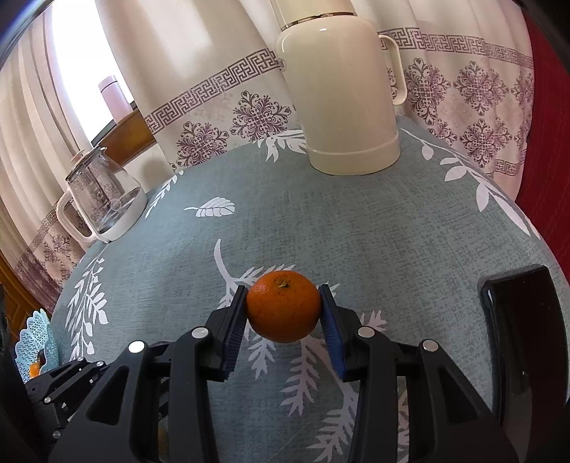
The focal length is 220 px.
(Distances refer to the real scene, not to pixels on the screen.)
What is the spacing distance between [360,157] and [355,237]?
105mm

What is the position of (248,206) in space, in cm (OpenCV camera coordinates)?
(-4.0, -3.3, 25.1)

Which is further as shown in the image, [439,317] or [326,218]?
[326,218]

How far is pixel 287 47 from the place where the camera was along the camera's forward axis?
0.539 ft

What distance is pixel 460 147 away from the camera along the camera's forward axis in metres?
0.433

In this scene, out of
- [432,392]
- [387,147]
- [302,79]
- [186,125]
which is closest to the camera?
[432,392]

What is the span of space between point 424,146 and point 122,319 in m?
0.431

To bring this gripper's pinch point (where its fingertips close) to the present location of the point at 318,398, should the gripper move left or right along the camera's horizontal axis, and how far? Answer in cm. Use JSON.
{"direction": "right", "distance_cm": 1.9}

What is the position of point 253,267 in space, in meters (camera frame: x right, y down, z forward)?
(-0.025, 0.027, 0.181)

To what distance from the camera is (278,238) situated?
0.197 meters

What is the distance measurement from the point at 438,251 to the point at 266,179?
22.3 cm

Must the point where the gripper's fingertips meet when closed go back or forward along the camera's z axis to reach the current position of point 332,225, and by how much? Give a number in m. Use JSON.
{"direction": "forward", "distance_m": 0.057}

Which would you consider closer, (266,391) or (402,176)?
(266,391)

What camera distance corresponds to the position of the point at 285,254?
0.593 feet

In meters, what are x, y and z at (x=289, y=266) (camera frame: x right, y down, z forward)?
(0.005, 0.025, 0.170)

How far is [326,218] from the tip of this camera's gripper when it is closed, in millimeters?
92

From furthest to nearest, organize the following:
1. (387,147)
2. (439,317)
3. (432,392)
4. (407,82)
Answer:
(407,82), (387,147), (439,317), (432,392)

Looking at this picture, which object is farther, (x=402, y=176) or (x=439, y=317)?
(x=402, y=176)

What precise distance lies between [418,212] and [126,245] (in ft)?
1.391

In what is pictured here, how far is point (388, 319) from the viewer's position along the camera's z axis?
115 millimetres

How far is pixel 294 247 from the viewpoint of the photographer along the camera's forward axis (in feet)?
0.600

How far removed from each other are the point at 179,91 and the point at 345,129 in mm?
409

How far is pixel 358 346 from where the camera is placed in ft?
0.240

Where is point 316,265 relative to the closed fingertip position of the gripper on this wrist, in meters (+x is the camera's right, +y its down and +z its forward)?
(0.024, -0.014, 0.033)

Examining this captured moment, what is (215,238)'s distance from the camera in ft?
0.748

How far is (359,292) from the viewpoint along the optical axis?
134 mm

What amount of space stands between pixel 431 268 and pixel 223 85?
1.609ft
